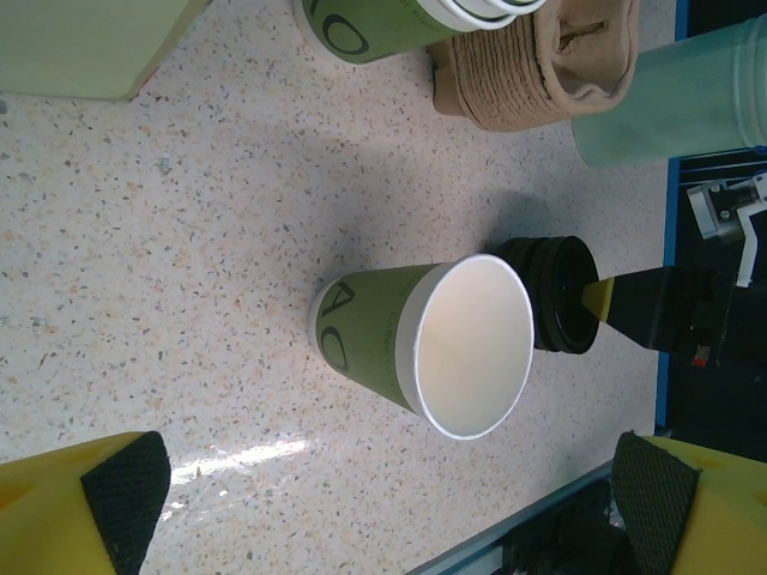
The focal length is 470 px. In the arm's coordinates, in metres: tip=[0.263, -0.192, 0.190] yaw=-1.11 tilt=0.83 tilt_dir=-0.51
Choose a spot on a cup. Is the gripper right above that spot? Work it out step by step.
Cup: at (475, 347)
Going straight down, the gripper lands at: (148, 343)
Offset right in the image ≈ 0.148 m
Offset up in the image ≈ -0.007 m
Image right, in the arm's axes = (cos(yaw), sin(yaw)) = (cos(-1.11), sin(-1.11)) = (0.445, -0.896)
Image up, in the arm's axes = (-sin(yaw), cos(yaw)) = (0.896, 0.445)
Move = offset right × image right + offset up × image up = 0.148 × (0.445, -0.896) + (-0.007) × (0.896, 0.445) = (0.060, -0.136) m
New position = tip + move = (0.263, -0.192) + (0.060, -0.136) = (0.323, -0.328) m
Length of the move = √(0.060² + (-0.136)²) = 0.149 m
Lined up (within 0.02 m)? 0.149 ≥ 0.02, so no
